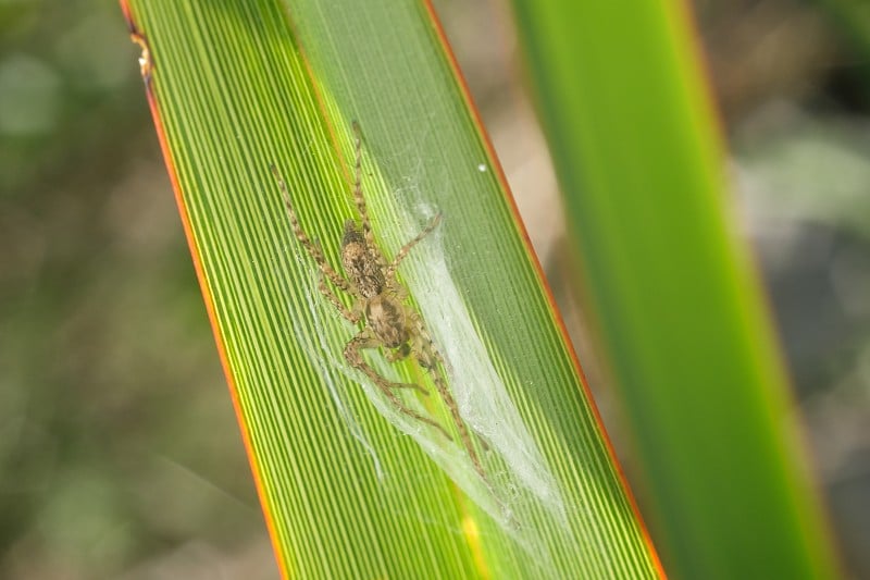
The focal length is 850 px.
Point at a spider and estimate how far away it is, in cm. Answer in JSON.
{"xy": [381, 304], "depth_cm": 8.2}
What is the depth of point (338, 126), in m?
0.064
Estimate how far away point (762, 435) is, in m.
0.048
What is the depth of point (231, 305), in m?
0.063
